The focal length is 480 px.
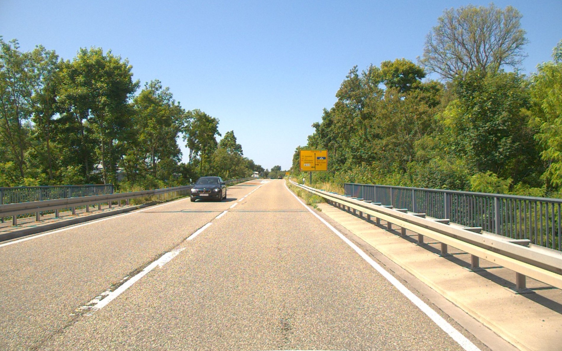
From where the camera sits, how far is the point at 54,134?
44588 mm

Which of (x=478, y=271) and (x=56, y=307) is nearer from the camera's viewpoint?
(x=56, y=307)

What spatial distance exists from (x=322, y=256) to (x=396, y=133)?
27.2 metres

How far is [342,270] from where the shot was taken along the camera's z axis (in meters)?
7.55

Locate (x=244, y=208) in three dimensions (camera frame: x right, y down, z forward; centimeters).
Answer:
(-167, 144, 2212)

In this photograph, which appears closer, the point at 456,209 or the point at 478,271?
the point at 478,271

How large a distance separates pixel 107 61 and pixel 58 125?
1306 centimetres

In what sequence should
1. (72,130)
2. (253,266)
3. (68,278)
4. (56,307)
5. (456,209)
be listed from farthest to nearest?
(72,130) → (456,209) → (253,266) → (68,278) → (56,307)

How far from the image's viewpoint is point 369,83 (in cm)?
4584

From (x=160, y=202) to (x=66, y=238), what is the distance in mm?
15499

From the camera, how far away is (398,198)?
15313mm

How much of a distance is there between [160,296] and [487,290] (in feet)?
13.2

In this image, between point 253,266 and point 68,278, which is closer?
point 68,278

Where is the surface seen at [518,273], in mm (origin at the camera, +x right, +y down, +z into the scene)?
(3013, 1190, 6065)

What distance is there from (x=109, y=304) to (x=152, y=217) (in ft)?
38.0

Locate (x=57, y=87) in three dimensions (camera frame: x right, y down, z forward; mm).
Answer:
(-19140, -7155, 41064)

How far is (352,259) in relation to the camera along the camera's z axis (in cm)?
860

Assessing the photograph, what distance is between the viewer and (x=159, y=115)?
5125 cm

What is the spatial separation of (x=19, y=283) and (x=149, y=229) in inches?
259

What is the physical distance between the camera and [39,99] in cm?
3971

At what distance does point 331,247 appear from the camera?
995cm

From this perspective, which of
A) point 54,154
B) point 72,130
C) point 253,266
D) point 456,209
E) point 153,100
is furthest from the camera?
point 153,100

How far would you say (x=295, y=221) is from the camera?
15733mm
